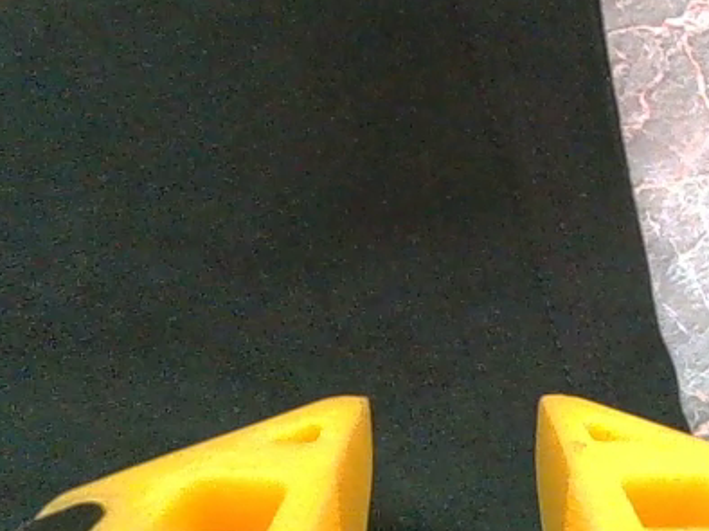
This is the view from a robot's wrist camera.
How far laterally do the gripper fingers have to travel to be aligned with the black fabric at (216, 180)? (in cm) A rough figure will do. Count left as positive.
+4
With 3 centimetres more along my pointing direction, would I still be short of the black fabric at (216, 180)?
yes
